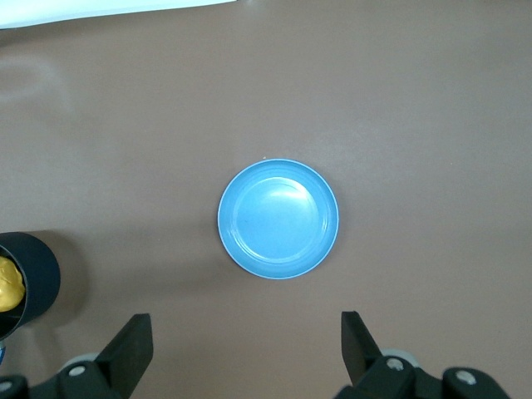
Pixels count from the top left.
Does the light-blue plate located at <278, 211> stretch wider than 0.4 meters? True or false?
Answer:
False
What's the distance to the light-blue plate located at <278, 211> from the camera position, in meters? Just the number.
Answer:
0.543
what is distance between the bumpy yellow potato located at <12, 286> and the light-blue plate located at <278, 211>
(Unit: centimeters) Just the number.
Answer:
45.5
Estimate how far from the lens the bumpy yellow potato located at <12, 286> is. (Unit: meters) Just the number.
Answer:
0.524
